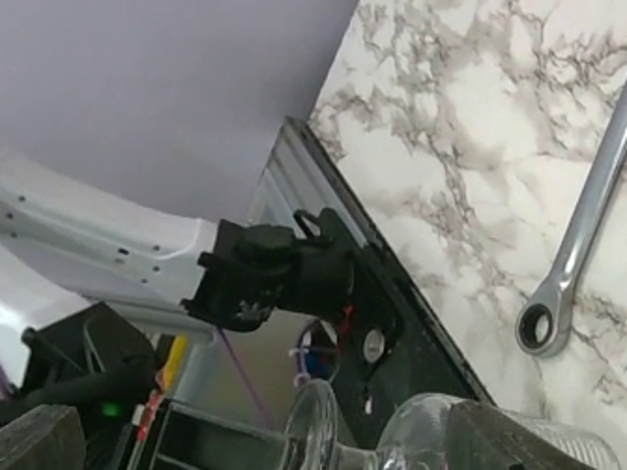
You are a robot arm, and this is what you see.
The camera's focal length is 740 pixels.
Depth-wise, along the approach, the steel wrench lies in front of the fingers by 212 mm.
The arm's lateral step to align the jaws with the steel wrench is 165 mm to the right.
